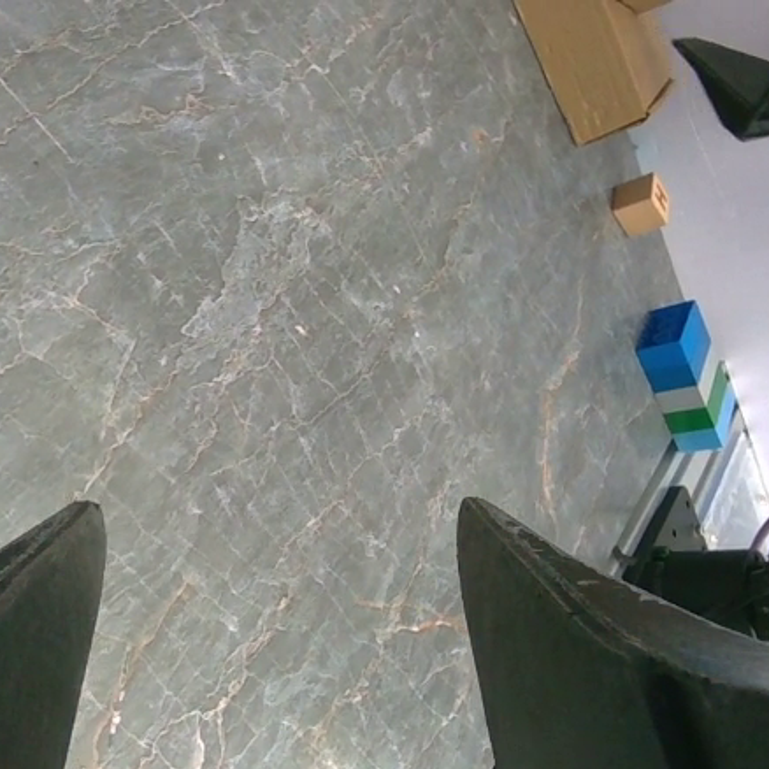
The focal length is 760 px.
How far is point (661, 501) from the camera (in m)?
0.543
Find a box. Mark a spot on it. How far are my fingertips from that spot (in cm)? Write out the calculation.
Where the fingertips would meet: pixel (277, 518), depth ≈ 14.9 cm
Box: pixel (639, 197), depth ≈ 55.8 cm
Ahead = object depth − fingertip depth = 55.8 − 14.9 = 40.9 cm
Right of the fingertips ≈ 26.2 cm
Down from the fingertips ≈ -18.6 cm
Total distance = √(ahead² + right² + down²) = √(40.9² + 26.2² + (-18.6)²) = 52.0 cm
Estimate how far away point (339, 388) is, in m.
0.322
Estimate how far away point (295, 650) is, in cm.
28.1
